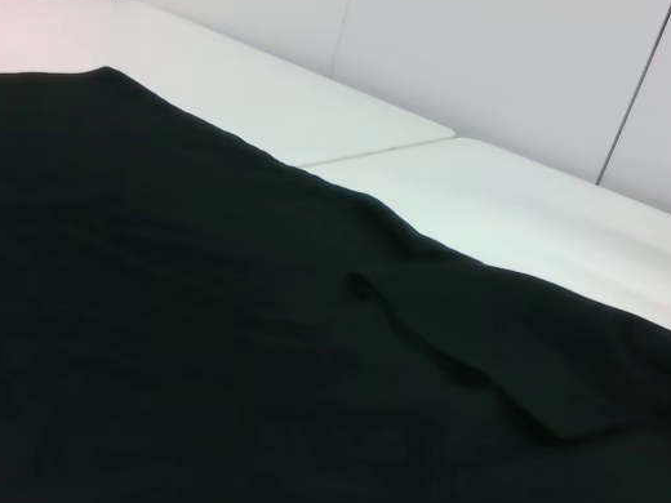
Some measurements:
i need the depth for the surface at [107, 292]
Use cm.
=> 41.2 cm
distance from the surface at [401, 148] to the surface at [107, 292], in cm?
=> 48.2 cm
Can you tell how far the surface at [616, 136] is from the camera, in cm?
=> 89.9 cm
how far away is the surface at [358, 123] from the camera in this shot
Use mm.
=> 880 mm
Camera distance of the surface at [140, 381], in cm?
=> 35.2 cm
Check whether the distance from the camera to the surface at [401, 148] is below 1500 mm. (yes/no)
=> yes
